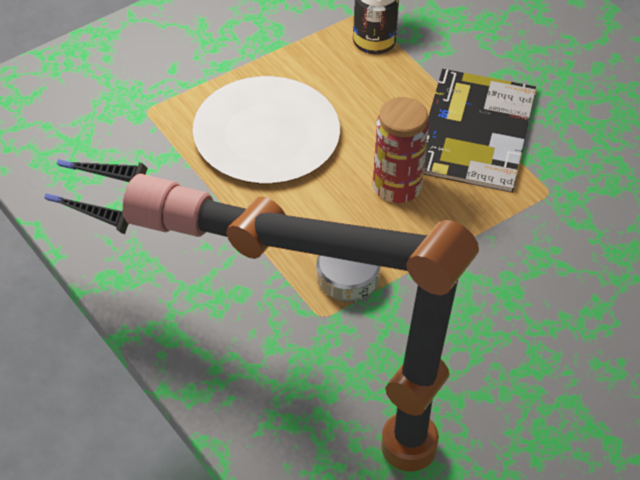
the plate width (meters): 0.21
width of the jar at (x=400, y=149) in scene (meters): 0.07
true distance the jar at (x=400, y=149) to the can at (x=346, y=278) (meters): 0.19
